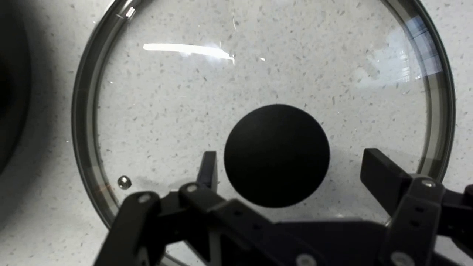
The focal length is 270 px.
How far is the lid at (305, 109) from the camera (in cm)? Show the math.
Actual span: about 29.0 cm
Opposite edges: (72, 114), (454, 106)
Apparent span = sqrt((454 - 72)^2 + (114 - 106)^2) = 382 px
Depth = focal length * actual span / apparent span = 270 * 29.0 / 382 = 20.5 cm
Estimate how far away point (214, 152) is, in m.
0.156
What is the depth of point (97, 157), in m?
0.211
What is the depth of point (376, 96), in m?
0.208
